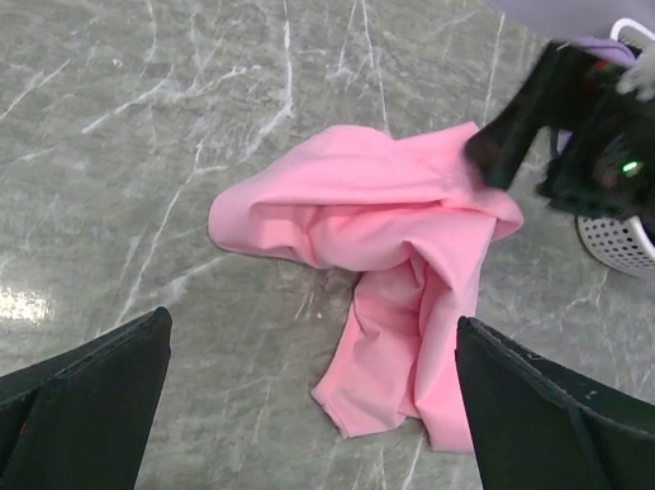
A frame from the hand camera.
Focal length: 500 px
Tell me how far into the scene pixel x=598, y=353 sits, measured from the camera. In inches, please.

24.0 in

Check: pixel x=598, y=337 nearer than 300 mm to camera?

Nope

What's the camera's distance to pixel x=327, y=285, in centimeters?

43.5 cm

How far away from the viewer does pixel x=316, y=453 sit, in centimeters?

39.1 cm

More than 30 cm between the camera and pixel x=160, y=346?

Nope

